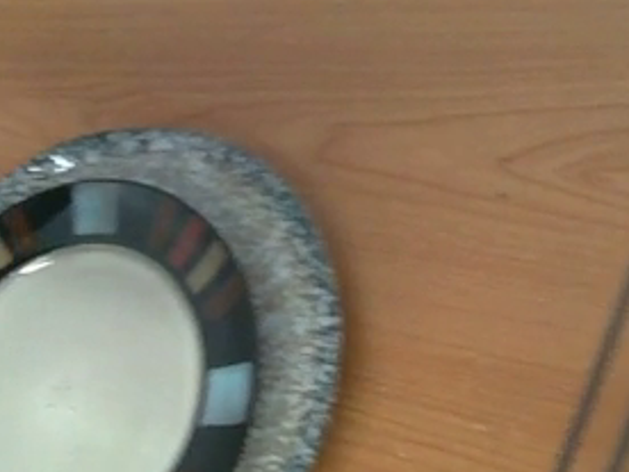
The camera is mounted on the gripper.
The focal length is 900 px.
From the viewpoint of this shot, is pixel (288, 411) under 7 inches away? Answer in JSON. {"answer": false}
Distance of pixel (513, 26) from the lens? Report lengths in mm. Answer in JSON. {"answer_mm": 460}
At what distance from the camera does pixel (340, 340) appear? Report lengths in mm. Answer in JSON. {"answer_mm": 394}
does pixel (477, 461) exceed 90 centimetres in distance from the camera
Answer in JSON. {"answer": false}
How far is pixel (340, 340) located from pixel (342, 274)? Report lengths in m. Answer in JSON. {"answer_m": 0.045}
